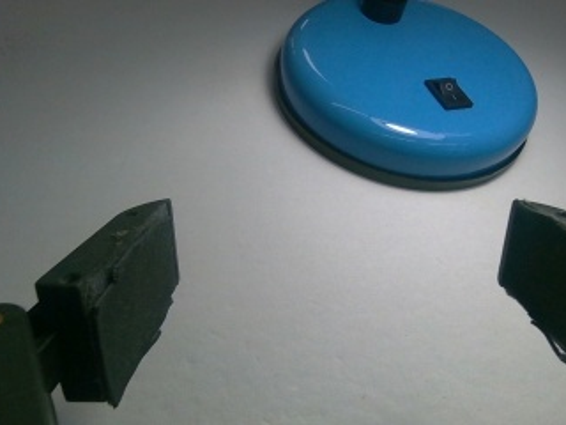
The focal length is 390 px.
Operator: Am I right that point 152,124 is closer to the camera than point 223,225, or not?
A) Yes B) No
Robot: B
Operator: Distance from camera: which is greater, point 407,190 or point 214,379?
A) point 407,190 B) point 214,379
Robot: A
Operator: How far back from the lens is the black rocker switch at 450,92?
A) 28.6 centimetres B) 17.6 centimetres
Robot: B
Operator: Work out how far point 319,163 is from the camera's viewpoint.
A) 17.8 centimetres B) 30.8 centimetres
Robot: A
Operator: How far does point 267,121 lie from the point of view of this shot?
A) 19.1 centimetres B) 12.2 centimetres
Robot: A
